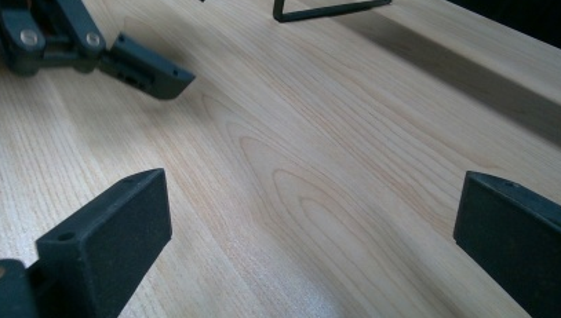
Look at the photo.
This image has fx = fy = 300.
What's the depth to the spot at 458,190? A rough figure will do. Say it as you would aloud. Twenty-seven centimetres.
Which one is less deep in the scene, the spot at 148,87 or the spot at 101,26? The spot at 148,87.
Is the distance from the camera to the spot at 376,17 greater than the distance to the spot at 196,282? Yes.
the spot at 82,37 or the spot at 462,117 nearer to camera The spot at 82,37.
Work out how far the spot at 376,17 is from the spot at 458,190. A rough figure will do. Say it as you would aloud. Forty-six centimetres.
